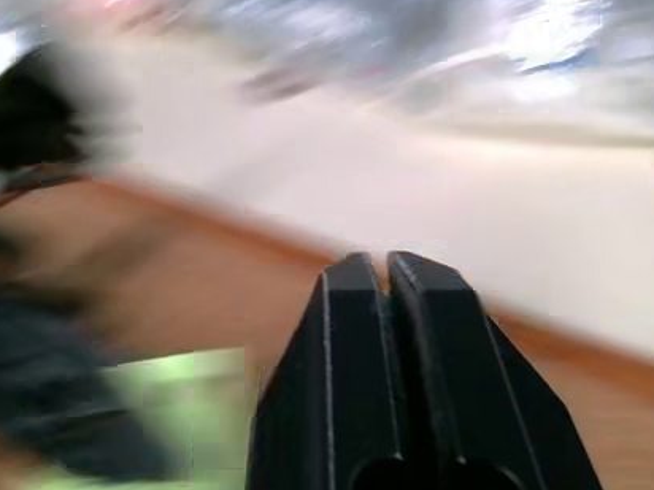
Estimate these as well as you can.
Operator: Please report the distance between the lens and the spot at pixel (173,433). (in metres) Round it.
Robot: approx. 0.13 m
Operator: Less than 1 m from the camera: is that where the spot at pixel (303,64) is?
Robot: yes
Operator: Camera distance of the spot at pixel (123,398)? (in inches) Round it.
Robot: approx. 5 in
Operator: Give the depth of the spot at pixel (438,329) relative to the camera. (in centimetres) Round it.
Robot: approx. 7 cm
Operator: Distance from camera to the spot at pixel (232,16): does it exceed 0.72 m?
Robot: no
